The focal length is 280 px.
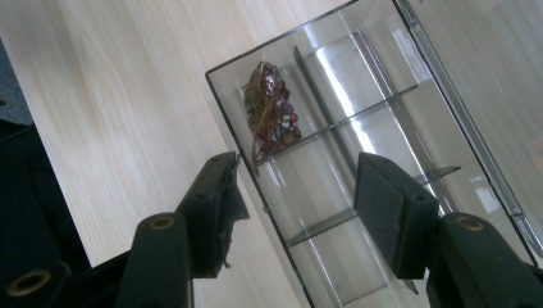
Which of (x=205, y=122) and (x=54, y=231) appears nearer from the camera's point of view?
(x=205, y=122)

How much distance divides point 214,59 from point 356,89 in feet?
0.363

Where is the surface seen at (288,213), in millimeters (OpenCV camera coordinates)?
(13, 44, 206)

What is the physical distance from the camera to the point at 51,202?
1.033ft

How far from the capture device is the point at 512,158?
196 mm

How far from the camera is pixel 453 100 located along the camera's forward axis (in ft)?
0.657

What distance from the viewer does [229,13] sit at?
0.217 m

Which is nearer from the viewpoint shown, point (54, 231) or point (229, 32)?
point (229, 32)

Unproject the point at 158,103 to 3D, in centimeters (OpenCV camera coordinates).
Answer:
(-8.8, -3.9, 21.8)

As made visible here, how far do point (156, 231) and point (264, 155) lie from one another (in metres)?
0.127

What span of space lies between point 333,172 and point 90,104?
0.199m

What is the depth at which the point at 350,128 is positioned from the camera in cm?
20.5

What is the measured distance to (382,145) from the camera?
20.2 cm

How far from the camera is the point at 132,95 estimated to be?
22.0 cm

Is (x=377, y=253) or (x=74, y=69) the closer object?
(x=377, y=253)

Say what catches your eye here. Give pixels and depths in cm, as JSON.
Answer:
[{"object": "box", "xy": [384, 102], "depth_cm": 20.0}]

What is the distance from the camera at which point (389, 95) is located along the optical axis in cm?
20.4

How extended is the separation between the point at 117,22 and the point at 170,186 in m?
0.140
